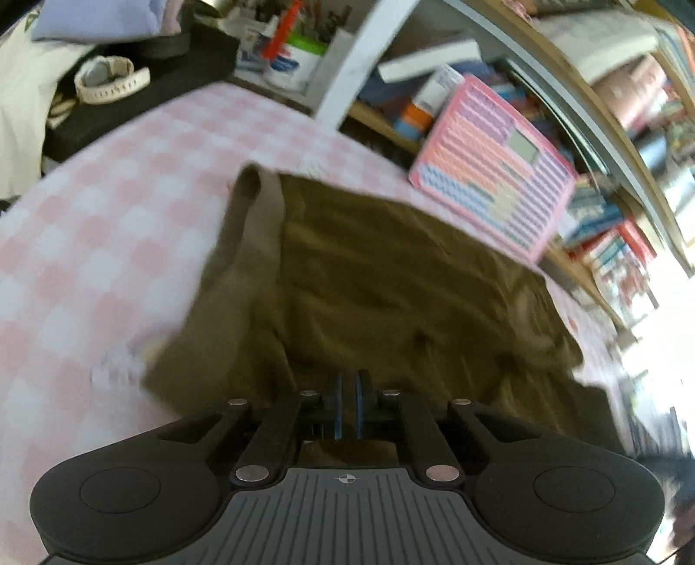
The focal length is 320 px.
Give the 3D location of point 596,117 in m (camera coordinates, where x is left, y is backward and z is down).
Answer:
(-0.461, -0.398, -0.339)

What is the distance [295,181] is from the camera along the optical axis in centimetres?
28.4

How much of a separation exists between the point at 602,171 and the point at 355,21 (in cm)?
55.4

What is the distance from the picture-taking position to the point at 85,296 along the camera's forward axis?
15.1 cm

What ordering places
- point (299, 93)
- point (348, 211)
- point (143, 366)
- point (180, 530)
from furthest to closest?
point (299, 93), point (348, 211), point (143, 366), point (180, 530)

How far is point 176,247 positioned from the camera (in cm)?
20.7

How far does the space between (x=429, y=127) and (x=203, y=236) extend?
1.331 feet

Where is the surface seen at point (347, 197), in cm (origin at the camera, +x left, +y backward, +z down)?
(0.2, -30.1, -9.7)

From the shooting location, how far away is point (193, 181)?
0.828ft

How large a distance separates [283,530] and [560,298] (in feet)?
2.22

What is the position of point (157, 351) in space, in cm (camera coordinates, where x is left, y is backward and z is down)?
(11.0, -16.2, 3.0)

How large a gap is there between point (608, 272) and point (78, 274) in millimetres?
954

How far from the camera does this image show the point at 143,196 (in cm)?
21.5

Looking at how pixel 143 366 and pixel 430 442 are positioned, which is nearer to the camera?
pixel 430 442

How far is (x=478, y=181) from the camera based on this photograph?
1.541 ft

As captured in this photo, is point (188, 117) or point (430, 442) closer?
point (430, 442)

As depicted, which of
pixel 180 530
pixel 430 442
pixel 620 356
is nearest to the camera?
pixel 180 530

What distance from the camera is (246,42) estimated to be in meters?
0.47

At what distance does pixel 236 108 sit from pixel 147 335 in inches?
13.78

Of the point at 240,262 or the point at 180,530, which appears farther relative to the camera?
the point at 240,262

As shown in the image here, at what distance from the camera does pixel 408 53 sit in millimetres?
362

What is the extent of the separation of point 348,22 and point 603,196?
652 millimetres

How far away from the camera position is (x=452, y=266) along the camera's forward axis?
11.56 inches
